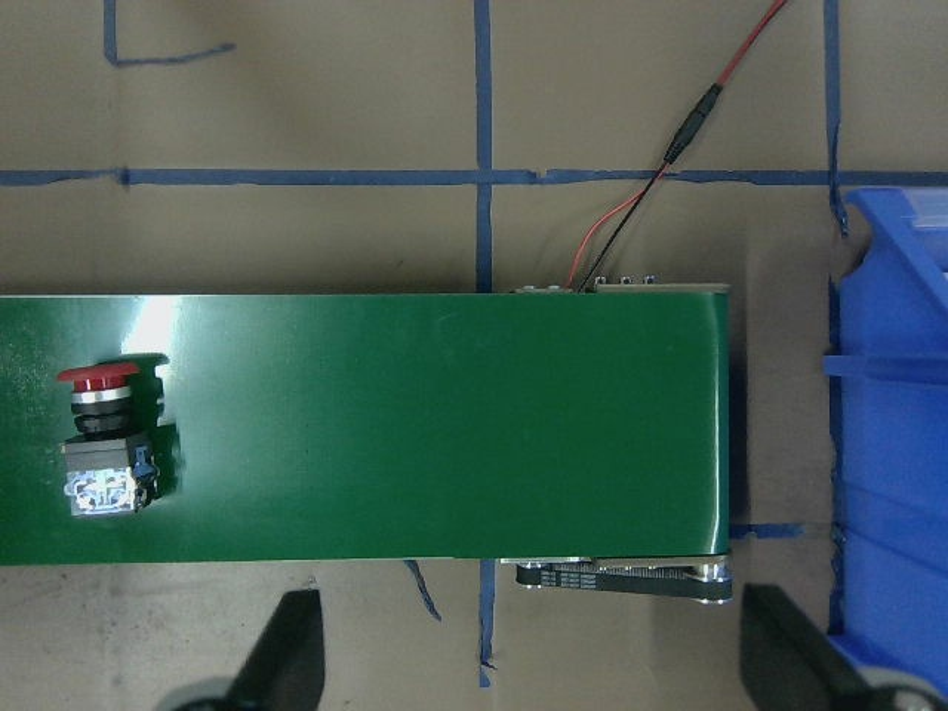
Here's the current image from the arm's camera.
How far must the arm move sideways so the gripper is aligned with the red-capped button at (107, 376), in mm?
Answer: I'd say 211mm to the left.
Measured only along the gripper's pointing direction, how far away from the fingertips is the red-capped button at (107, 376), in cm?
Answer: That'd be 21.3cm.
